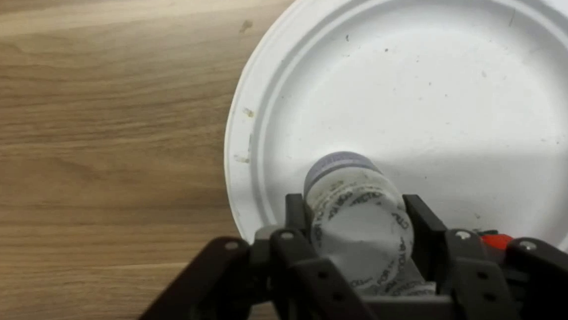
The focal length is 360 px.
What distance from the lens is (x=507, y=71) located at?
0.19 meters

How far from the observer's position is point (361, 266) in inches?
5.60

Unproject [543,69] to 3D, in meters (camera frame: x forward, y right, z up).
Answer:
(0.184, 0.131, 0.046)

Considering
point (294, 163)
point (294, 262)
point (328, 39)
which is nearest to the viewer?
point (294, 262)

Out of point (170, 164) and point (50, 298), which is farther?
point (50, 298)

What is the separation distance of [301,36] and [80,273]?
0.21 meters

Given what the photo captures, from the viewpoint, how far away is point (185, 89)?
0.704 feet

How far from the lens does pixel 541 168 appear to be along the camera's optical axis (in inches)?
7.79

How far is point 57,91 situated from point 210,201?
0.370ft

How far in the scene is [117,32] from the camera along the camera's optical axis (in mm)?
211

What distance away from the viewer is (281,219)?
0.22 m

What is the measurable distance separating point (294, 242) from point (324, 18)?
117 mm

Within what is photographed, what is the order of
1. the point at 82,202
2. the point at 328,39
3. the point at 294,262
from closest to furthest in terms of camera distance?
1. the point at 294,262
2. the point at 328,39
3. the point at 82,202

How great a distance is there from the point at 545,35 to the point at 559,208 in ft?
0.30

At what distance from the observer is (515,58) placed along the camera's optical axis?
185 millimetres

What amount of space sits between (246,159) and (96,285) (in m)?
0.14

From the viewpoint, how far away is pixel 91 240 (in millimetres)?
242

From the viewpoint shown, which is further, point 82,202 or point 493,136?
point 82,202

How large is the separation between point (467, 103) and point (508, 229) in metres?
0.08

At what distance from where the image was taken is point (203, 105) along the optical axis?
0.22m

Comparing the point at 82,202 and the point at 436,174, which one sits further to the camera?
the point at 82,202

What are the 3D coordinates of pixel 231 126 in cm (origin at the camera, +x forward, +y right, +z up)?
(20.1, -2.9, 1.8)

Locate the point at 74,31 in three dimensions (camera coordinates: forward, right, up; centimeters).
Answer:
(21.3, -12.1, 7.4)
